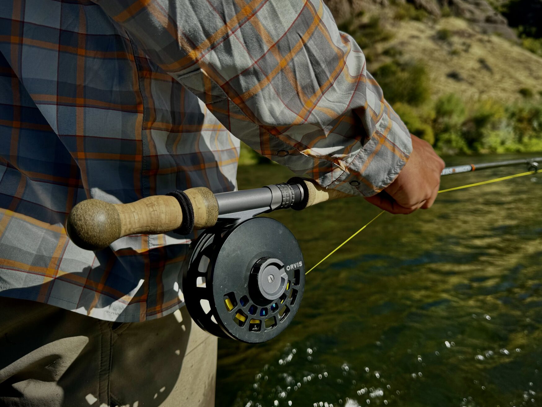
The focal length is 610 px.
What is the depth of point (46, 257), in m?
0.506
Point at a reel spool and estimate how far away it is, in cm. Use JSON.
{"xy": [245, 280], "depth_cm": 55.8}
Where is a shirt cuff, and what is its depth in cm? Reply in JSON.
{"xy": [375, 159], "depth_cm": 59.7}
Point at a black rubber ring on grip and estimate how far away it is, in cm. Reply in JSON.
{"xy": [184, 212], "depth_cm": 48.5}
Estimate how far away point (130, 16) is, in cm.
43.7
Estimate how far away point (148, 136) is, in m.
0.529
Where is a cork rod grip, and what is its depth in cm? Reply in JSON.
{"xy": [136, 217], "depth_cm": 45.2}
